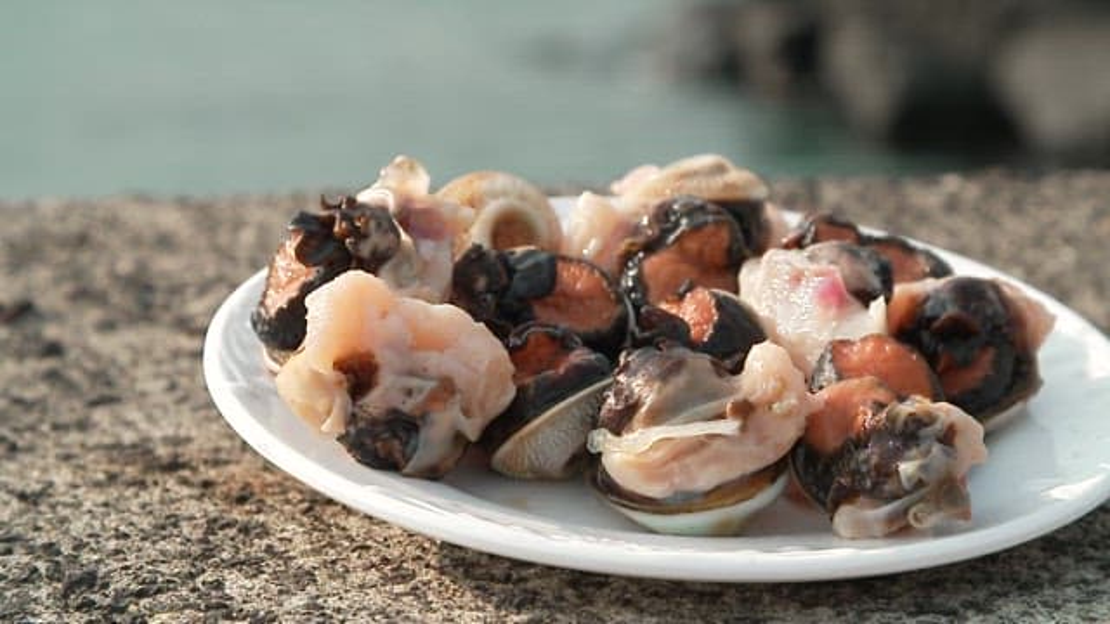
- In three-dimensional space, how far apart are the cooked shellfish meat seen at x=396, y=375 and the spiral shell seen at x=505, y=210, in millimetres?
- I get 87 millimeters.
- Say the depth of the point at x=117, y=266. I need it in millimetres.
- The camera is 793 millimeters from the point at x=117, y=266.
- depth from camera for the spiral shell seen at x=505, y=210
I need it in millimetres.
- The depth is 614 millimeters.
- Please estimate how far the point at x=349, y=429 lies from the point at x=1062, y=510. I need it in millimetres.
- It's about 154 millimeters.
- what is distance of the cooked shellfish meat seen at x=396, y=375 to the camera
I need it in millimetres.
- I'd estimate 539 millimeters.
